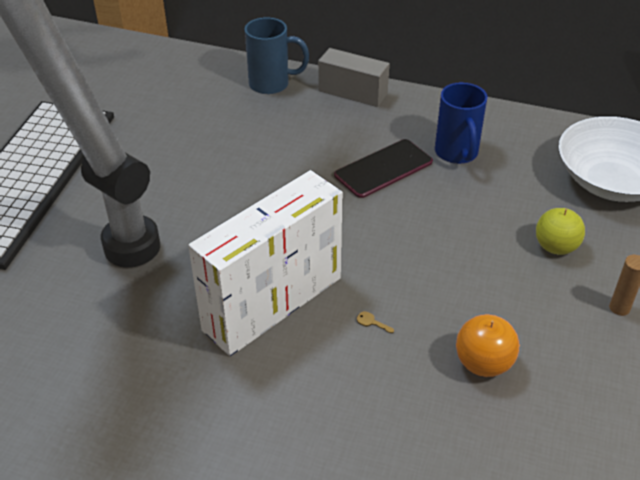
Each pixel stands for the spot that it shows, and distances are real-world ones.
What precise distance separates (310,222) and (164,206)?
1.032 feet

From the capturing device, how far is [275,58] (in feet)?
4.579

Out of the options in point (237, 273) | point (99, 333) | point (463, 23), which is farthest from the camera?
point (463, 23)

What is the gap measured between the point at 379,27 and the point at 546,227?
202.2 centimetres

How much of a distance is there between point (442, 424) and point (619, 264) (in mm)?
369

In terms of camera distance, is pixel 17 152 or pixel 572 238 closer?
pixel 572 238

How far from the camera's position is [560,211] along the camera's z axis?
3.740 ft

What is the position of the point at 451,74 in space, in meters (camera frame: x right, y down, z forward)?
(0.435, -0.548, 2.797)

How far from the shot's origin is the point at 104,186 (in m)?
1.054

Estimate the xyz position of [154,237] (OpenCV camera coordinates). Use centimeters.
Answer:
(-22.4, -0.3, 114.4)

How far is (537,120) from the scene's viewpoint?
138.5cm

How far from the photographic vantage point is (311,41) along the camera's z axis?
2.946 metres

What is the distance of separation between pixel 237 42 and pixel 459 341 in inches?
84.81

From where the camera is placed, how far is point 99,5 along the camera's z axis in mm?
2573

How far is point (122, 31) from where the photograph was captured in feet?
5.213

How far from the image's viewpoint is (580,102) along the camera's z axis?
8.796ft

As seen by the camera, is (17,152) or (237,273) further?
(17,152)
